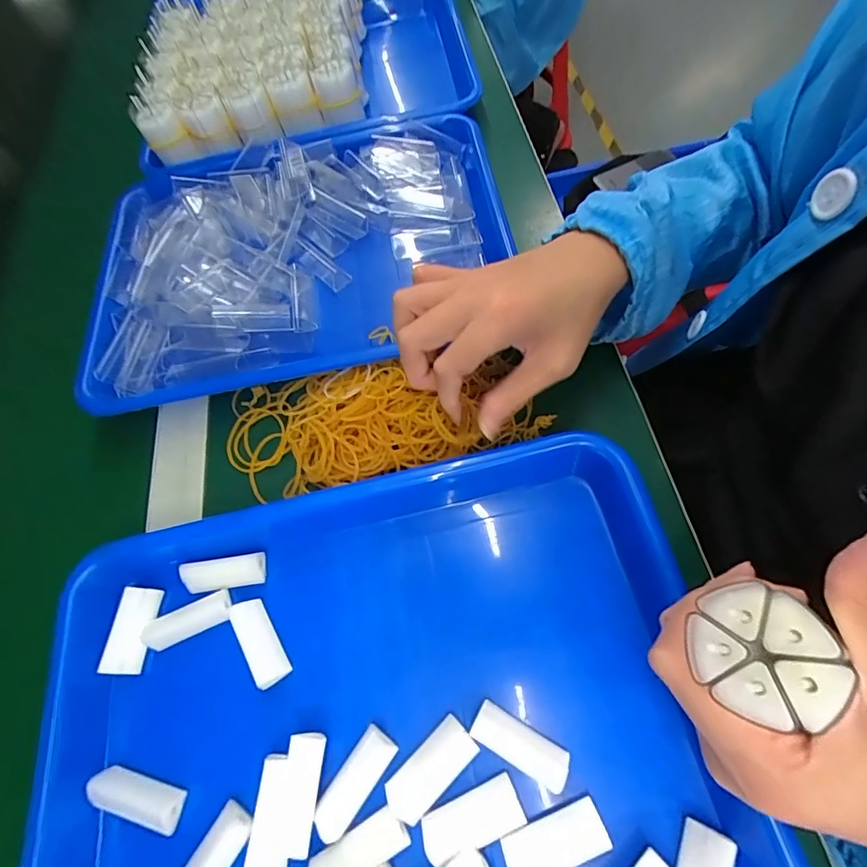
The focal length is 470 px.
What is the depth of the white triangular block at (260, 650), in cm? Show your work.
Endpoints: (242, 601), (277, 683)
True size ≈ 4.9 cm
Size in pixels = √((277 − 242)² + (683 − 601)²) = 89 px
Distance = focal length × true size / size in pixels = 470 × 4.9 / 89 = 25.9 cm
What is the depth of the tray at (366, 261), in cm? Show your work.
Endpoints: (88, 322), (511, 229)
True size ≈ 34.9 cm
Size in pixels = √((511 − 88)² + (322 − 229)²) = 433 px
Distance = focal length × true size / size in pixels = 470 × 34.9 / 433 = 37.9 cm
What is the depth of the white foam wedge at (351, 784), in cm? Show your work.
Endpoints: (385, 734), (319, 837)
True size ≈ 5.9 cm
Size in pixels = √((385 − 319)² + (837 − 734)²) = 122 px
Distance = focal length × true size / size in pixels = 470 × 5.9 / 122 = 22.7 cm
